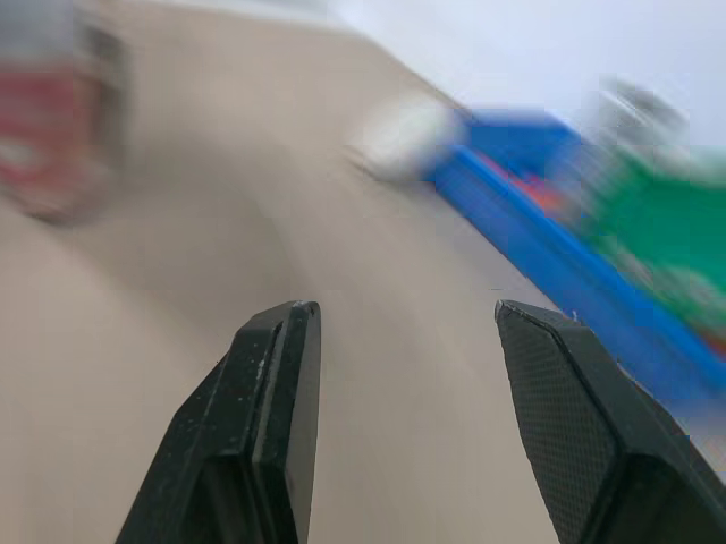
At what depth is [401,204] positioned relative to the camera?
0.429 metres

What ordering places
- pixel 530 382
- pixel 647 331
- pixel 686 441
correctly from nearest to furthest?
pixel 686 441 → pixel 530 382 → pixel 647 331

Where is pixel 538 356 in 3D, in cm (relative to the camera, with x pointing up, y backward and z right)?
(-1.5, -8.1, 3.2)

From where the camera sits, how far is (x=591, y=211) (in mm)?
438

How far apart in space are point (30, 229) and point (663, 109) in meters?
0.508

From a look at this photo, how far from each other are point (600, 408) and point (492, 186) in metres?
0.364

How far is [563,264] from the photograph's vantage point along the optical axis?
0.373m

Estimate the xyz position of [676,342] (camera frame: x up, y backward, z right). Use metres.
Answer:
(-0.051, -0.311, 0.222)

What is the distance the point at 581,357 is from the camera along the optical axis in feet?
0.229

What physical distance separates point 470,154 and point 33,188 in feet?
1.099

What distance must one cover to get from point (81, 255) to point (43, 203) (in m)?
0.037

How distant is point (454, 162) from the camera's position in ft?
1.423

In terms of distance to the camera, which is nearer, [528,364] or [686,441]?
[686,441]

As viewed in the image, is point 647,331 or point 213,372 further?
point 647,331

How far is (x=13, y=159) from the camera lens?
0.748 feet

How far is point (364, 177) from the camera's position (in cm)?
44.4

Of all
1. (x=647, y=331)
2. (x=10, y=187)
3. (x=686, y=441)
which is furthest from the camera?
(x=647, y=331)

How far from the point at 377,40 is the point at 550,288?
2.052 ft

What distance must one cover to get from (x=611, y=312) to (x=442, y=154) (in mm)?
207

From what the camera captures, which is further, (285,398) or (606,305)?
(606,305)

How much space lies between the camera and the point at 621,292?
33.7 centimetres

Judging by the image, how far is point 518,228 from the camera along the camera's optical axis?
0.398 meters

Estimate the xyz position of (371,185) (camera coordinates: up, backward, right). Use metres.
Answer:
(0.086, -0.437, 0.006)
